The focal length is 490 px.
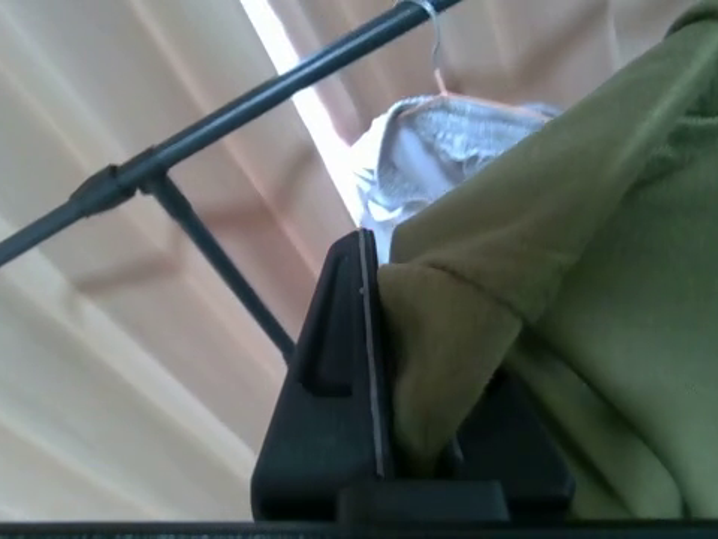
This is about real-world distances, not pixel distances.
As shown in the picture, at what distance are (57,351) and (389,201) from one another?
0.567m

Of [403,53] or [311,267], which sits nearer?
[403,53]

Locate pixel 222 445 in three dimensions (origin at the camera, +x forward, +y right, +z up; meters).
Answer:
(0.926, -0.262, -0.336)

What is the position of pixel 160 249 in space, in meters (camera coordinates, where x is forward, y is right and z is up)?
(0.714, -0.293, 0.030)

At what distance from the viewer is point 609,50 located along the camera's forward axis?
678mm

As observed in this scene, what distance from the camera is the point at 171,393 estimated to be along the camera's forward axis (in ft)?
2.629

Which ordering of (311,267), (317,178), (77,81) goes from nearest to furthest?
(77,81) < (317,178) < (311,267)

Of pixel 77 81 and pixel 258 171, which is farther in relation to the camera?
pixel 258 171

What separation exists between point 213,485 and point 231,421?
24.7 centimetres

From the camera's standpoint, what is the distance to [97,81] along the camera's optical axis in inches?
21.46

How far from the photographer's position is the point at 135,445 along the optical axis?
0.885 metres

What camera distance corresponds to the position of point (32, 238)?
1.501 feet

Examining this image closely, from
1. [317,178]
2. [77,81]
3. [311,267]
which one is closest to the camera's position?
[77,81]

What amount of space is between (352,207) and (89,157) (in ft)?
1.113

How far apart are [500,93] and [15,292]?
2.434ft

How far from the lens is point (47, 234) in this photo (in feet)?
1.503

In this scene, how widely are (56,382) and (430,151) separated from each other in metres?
0.683

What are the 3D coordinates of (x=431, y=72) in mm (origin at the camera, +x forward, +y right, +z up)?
(646, 95, 259)

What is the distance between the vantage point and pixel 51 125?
0.569 meters

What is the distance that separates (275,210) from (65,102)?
0.300 meters

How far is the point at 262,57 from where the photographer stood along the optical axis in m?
0.578

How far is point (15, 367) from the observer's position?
73.4 centimetres

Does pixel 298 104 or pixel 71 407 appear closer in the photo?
pixel 298 104
